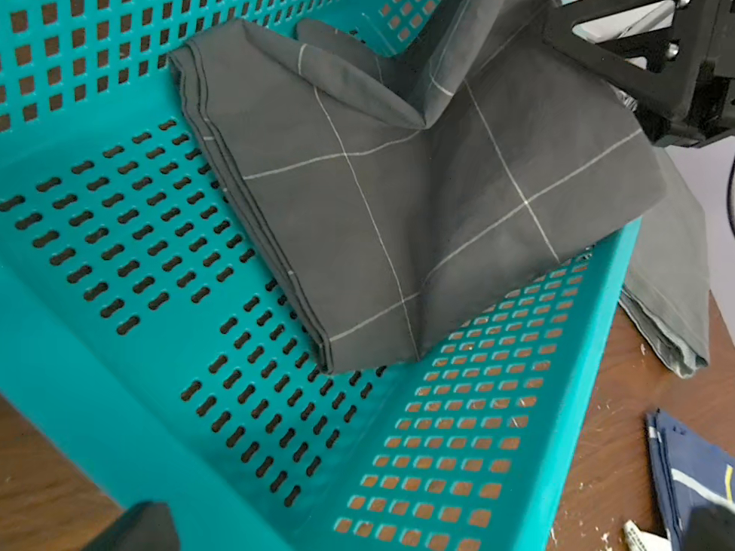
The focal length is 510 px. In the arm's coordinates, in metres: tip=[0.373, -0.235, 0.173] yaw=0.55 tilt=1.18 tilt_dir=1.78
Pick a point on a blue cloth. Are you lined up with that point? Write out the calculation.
Blue cloth: at (700, 478)
Spot straight below the gripper: (178, 528)
Offset right in the image ~ 0.394 m
Offset up in the image ~ 0.041 m
Image right, in the arm's axes = (cos(yaw), sin(yaw)) = (cos(0.55), sin(0.55)) = (0.853, 0.523)
Image up, in the arm's axes = (-sin(yaw), cos(yaw)) = (-0.523, 0.853)
Move = offset right * image right + offset up * image up = 0.394 * (0.853, 0.523) + 0.041 * (-0.523, 0.853) = (0.315, 0.241) m
Goal = tip + move = (0.373, -0.235) + (0.315, 0.241) = (0.688, 0.006) m
Distance to move = sqrt(0.315**2 + 0.241**2) = 0.397 m
Lined up (within 0.02 m)? 0.397 >= 0.02, so no
